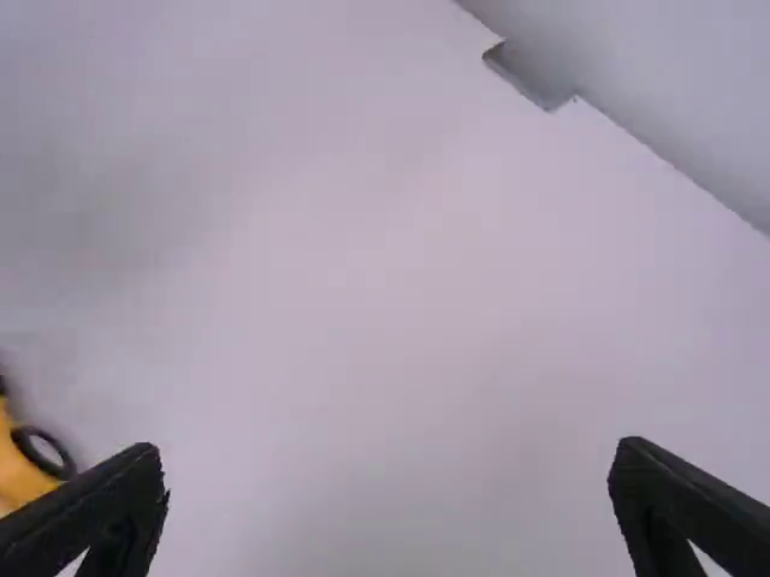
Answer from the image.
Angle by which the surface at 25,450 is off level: 79 deg
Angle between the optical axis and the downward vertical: 27 deg
